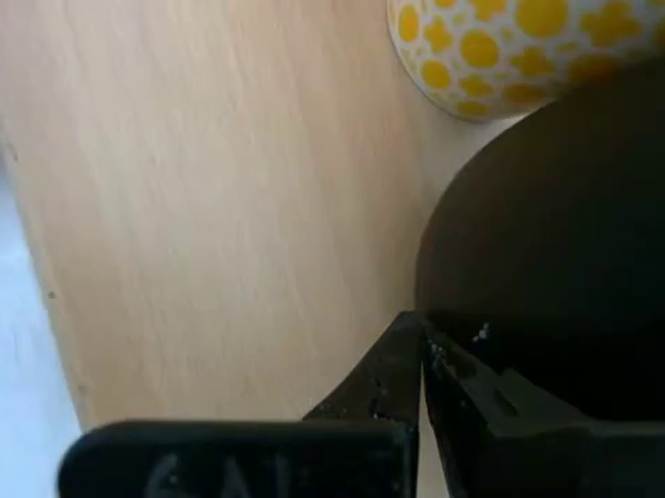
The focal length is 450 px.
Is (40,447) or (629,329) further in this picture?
(40,447)

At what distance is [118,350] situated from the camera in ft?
0.346

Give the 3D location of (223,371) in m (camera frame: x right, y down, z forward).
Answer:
(-0.027, 0.030, 0.114)

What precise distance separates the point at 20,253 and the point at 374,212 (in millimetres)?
180

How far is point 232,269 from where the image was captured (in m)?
0.114

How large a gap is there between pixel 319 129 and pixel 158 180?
4.4cm

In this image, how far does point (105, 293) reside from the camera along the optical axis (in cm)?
10.5

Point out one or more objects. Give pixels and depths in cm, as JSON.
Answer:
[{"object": "dark mug", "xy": [646, 249], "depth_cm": 6.3}]

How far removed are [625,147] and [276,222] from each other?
0.080m

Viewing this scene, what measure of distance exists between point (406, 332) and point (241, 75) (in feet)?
0.253

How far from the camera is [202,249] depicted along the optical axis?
11.2 cm

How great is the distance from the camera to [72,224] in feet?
0.336

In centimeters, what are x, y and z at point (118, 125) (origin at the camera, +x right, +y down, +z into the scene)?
(-4.8, -2.8, 10.5)

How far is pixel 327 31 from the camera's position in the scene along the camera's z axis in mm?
127

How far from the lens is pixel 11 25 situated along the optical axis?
0.321 feet

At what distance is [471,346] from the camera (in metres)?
0.091

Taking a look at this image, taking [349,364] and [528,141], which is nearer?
[528,141]

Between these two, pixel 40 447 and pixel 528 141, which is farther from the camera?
pixel 40 447
